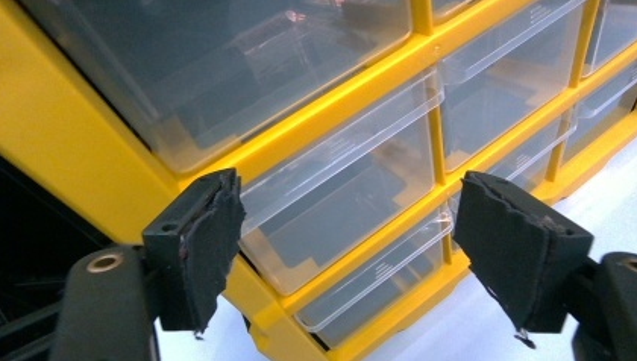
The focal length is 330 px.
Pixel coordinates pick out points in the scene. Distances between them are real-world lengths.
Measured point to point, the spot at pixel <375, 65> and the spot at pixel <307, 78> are 31 mm apart.
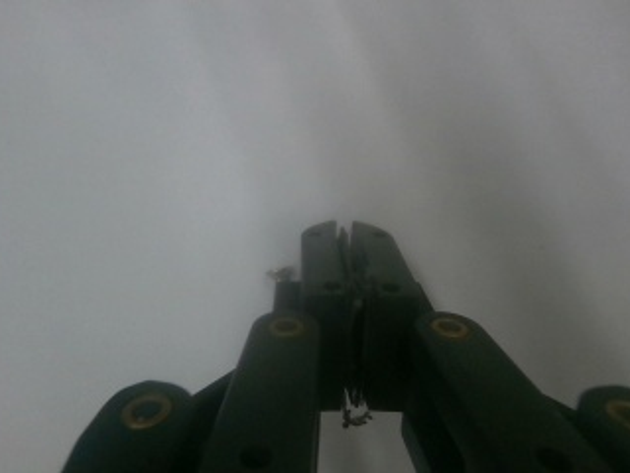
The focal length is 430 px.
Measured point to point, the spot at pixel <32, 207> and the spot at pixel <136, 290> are 41 mm apart.
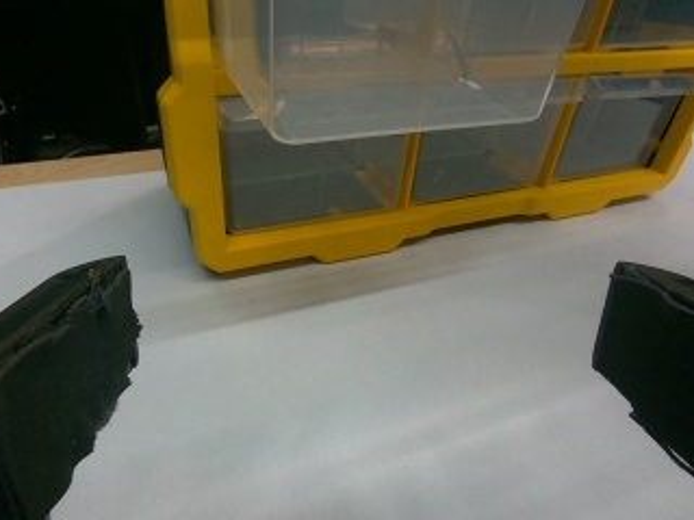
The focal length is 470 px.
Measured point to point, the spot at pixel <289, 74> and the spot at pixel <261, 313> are 144 mm apart.
